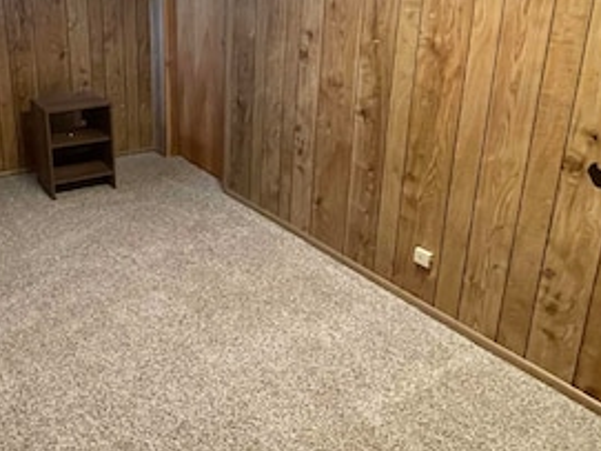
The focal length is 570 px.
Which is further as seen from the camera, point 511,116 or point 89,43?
point 89,43

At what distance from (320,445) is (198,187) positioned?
1937 millimetres

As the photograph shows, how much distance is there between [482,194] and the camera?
2.09 metres

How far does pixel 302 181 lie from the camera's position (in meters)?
2.74

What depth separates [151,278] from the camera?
2.38 metres

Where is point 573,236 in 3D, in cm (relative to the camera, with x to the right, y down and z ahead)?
(74, 1, 191)

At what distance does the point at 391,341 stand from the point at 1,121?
2525 mm

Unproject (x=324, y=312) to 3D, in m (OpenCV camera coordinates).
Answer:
(0.06, 0.31, 2.31)

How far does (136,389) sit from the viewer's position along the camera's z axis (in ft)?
5.90

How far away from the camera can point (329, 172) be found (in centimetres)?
259

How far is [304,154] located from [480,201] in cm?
84

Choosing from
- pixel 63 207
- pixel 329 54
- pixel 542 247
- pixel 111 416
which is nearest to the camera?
pixel 111 416

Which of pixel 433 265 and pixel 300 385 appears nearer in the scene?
pixel 300 385

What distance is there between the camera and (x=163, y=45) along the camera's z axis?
3540mm

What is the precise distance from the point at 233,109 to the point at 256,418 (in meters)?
1.73

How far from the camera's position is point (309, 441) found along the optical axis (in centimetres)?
173

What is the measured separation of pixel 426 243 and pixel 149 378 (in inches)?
43.7

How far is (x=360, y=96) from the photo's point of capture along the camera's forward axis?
7.70 ft

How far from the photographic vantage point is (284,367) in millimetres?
1991

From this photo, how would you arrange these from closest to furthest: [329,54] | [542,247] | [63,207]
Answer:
[542,247], [329,54], [63,207]

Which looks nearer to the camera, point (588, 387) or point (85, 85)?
point (588, 387)

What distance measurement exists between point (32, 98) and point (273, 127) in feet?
5.20

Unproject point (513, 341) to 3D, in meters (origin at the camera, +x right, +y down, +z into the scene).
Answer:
(0.64, 0.34, 2.15)
